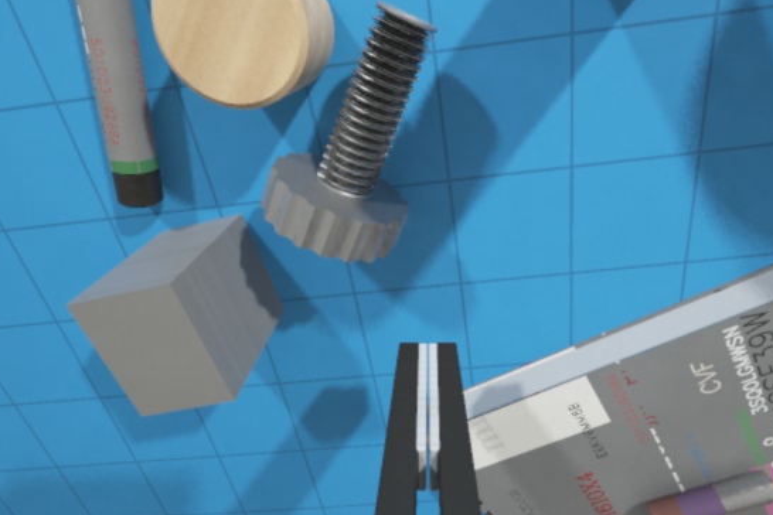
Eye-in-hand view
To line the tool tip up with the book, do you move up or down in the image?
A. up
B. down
B
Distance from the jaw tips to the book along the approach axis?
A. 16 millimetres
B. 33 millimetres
A
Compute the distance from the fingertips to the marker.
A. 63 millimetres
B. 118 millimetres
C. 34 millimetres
B
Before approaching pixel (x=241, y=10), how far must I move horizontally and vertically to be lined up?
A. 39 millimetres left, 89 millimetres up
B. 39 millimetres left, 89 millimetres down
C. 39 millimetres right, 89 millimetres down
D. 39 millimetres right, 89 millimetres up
A
